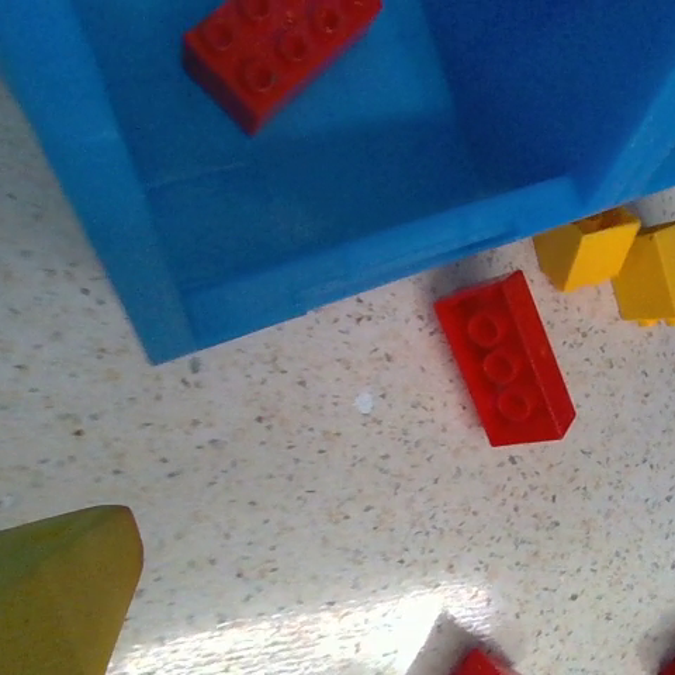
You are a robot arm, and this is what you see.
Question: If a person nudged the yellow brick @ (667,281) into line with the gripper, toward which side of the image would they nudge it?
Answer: left

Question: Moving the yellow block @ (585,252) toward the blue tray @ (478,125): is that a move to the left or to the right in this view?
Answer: left

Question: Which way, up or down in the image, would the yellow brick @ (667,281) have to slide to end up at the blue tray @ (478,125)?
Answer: up

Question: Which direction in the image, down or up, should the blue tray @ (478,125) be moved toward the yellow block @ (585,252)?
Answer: down

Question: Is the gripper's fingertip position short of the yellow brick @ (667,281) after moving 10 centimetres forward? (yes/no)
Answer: Yes.

